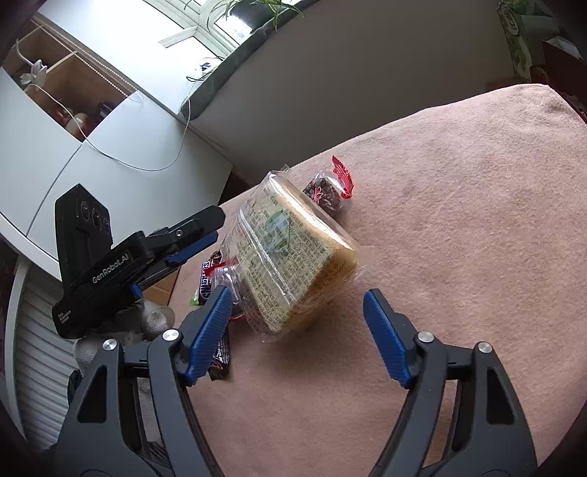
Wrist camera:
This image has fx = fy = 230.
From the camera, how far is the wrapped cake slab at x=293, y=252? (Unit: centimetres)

approx. 13.8 cm

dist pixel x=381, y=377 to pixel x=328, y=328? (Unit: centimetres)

approx. 5.3 cm

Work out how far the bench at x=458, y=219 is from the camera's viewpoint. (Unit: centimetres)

approx. 12.1 cm

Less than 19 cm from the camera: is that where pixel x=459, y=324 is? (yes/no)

yes

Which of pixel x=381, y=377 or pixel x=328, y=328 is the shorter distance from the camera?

pixel x=381, y=377

